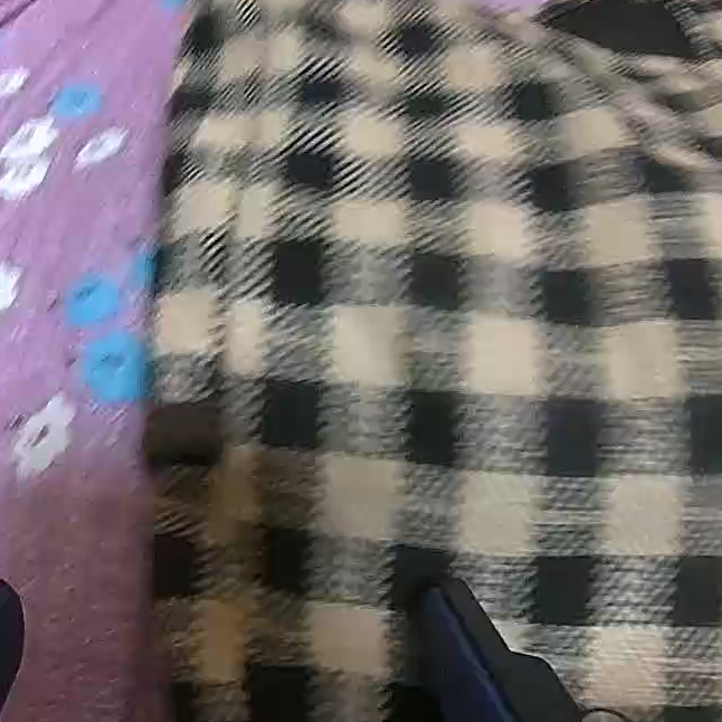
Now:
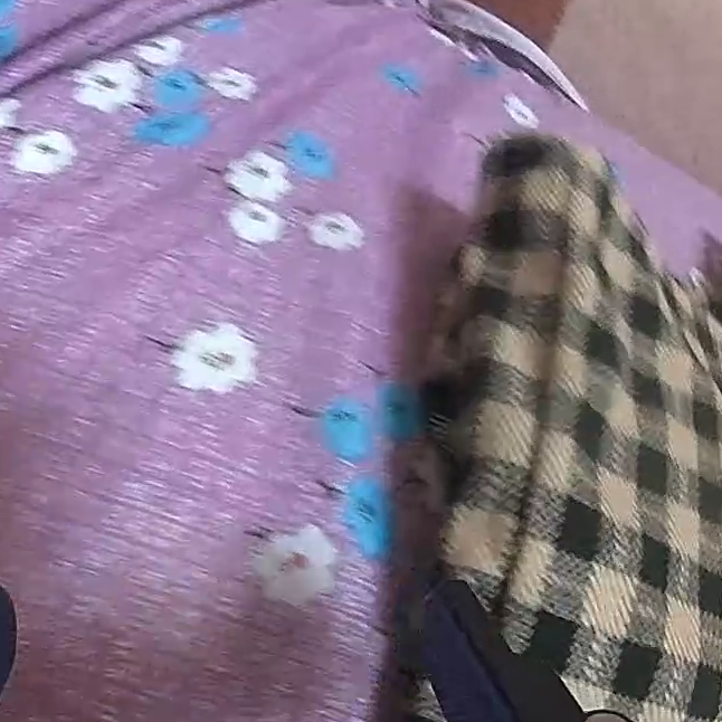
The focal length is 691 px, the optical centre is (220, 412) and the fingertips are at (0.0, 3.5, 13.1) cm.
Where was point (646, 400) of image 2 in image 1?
[423, 116]
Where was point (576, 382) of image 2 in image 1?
[283, 132]
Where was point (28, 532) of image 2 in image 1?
out of view
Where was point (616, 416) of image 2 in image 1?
[359, 143]
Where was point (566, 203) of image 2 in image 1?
out of view
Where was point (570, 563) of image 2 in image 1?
[293, 313]
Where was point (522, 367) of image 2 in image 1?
[221, 142]
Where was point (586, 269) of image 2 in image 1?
[288, 31]
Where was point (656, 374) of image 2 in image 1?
[438, 86]
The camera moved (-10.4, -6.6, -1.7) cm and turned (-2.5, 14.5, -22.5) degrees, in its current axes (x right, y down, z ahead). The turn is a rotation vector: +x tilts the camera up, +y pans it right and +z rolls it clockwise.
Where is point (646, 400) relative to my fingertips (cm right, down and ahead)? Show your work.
In image 1: (423, 116)
Lens distortion: too large to triangulate
Depth ≈ 20.0 cm
Right of the camera ≈ 14.3 cm
Down from the camera ≈ -0.4 cm
Offset = (right, down, depth) - fingertips = (14.3, -0.4, 20.0) - (0.0, 3.5, 13.1) = (14.3, -3.9, 6.9) cm
Between the fingers? no
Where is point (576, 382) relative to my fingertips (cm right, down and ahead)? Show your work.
In image 1: (283, 132)
Lens distortion: too large to triangulate
Depth ≈ 19.3 cm
Right of the camera ≈ 11.0 cm
Down from the camera ≈ -0.9 cm
Offset = (right, down, depth) - fingertips = (11.0, -0.9, 19.3) - (0.0, 3.5, 13.1) = (11.0, -4.4, 6.2) cm
Between the fingers? no
